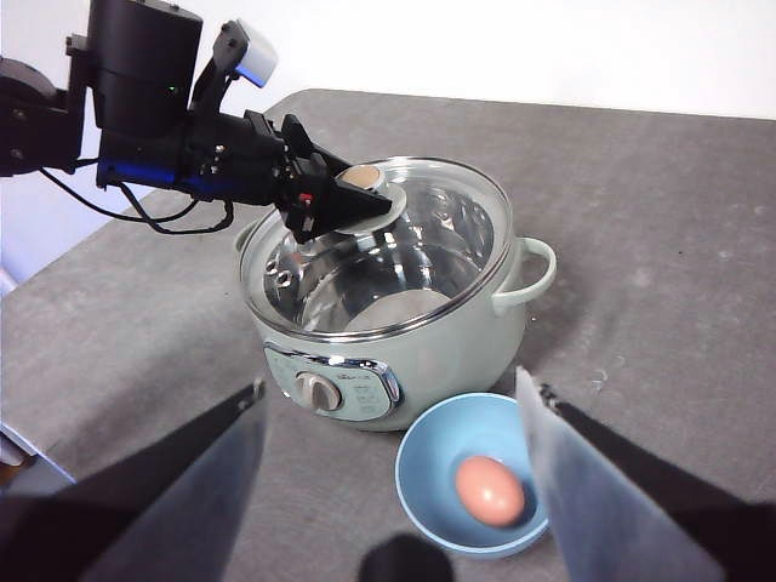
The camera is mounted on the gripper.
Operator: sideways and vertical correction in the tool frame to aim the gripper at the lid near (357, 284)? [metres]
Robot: Go 0.040 m left and 0.120 m down.
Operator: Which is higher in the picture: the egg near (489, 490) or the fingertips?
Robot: The fingertips are higher in the picture.
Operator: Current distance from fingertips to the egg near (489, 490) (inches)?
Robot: Roughly 11.3 in.
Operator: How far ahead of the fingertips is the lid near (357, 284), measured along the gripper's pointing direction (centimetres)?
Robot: Close to 39.6 cm.
